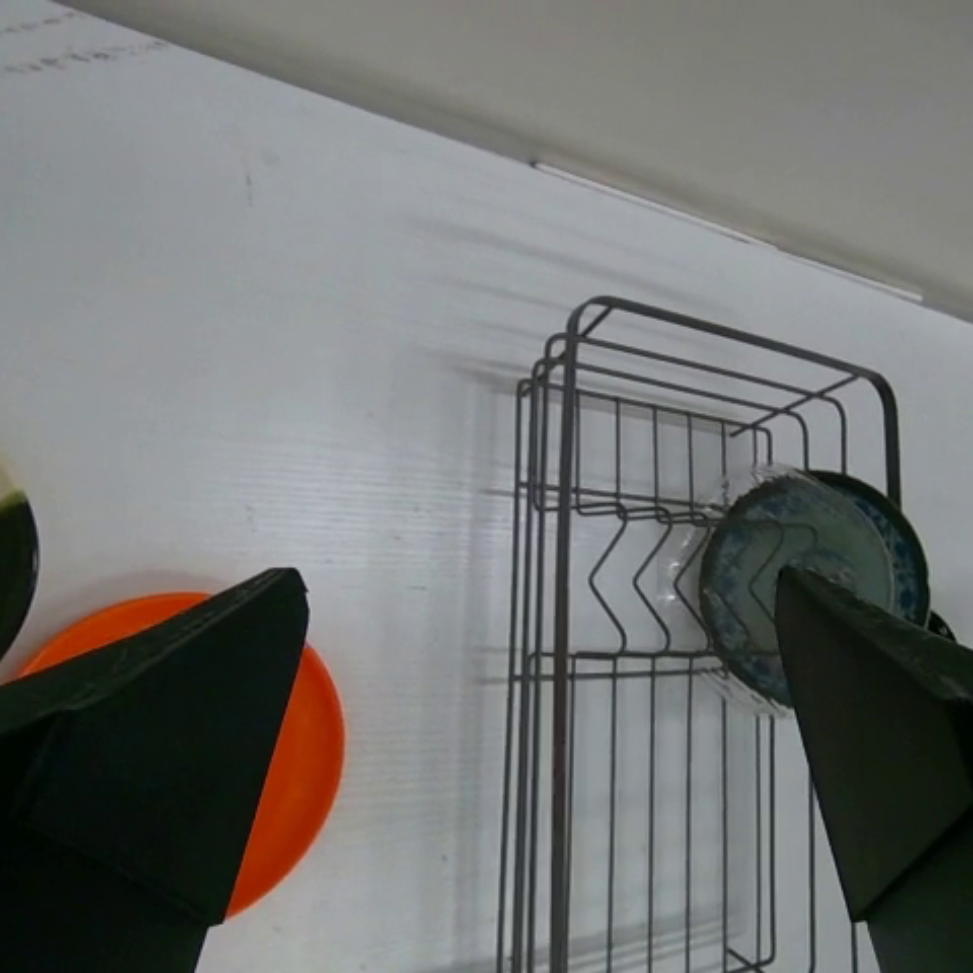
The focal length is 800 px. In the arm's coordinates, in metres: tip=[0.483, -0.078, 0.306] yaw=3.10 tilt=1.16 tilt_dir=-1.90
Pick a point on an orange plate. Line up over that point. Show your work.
Orange plate: at (301, 789)
Going straight down, the gripper lands at: (237, 623)
Error right in the image ≈ 0.033 m
Error up in the image ≈ -0.081 m
Image right, in the arm's axes = (cos(yaw), sin(yaw)) = (cos(3.10), sin(3.10)) = (-0.999, 0.042)
Image up, in the arm's axes = (-sin(yaw), cos(yaw)) = (-0.042, -0.999)
Move = error right * image right + error up * image up = 0.033 * (-0.999, 0.042) + (-0.081) * (-0.042, -0.999) = (-0.030, 0.082) m
Target = tip + move = (0.483, -0.078) + (-0.030, 0.082) = (0.453, 0.004) m
Length of the move = sqrt((-0.030)^2 + 0.082^2) = 0.087 m
Lined up before moving (within 0.02 m)? 0.087 >= 0.02, so no
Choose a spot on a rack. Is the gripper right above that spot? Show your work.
Rack: at (665, 842)
Going straight down, the gripper lands at: (237, 623)
Error right in the image ≈ 0.268 m
Error up in the image ≈ -0.138 m
Image right, in the arm's axes = (cos(yaw), sin(yaw)) = (cos(3.10), sin(3.10)) = (-0.999, 0.042)
Image up, in the arm's axes = (-sin(yaw), cos(yaw)) = (-0.042, -0.999)
Move = error right * image right + error up * image up = 0.268 * (-0.999, 0.042) + (-0.138) * (-0.042, -0.999) = (-0.262, 0.149) m
Target = tip + move = (0.483, -0.078) + (-0.262, 0.149) = (0.221, 0.071) m
Length of the move = sqrt((-0.262)^2 + 0.149^2) = 0.301 m
Lined up (within 0.02 m)? 0.301 >= 0.02, so no
